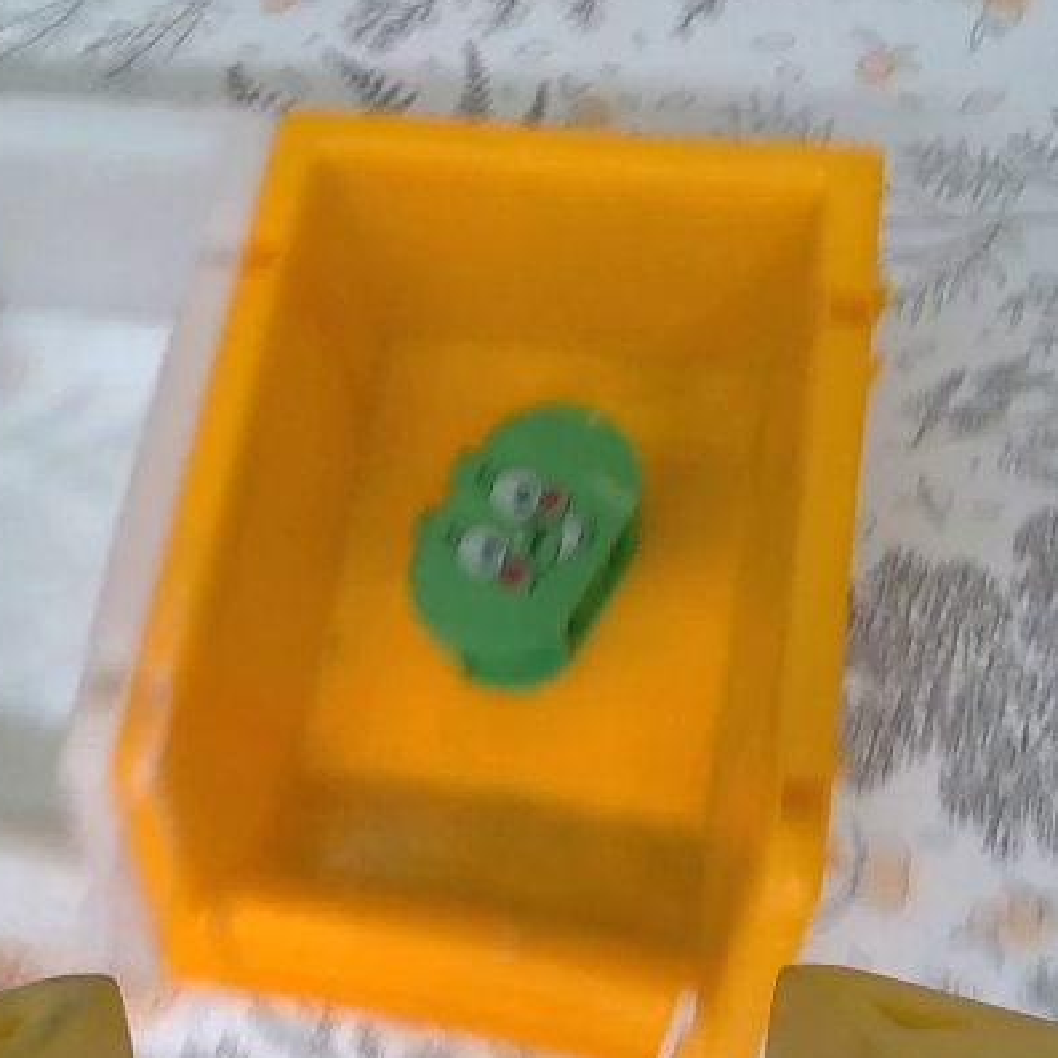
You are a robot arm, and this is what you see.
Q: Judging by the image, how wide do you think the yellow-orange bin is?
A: 4.7 inches.
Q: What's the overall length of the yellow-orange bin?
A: 7.0 inches.
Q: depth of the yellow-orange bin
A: 9.5 inches.
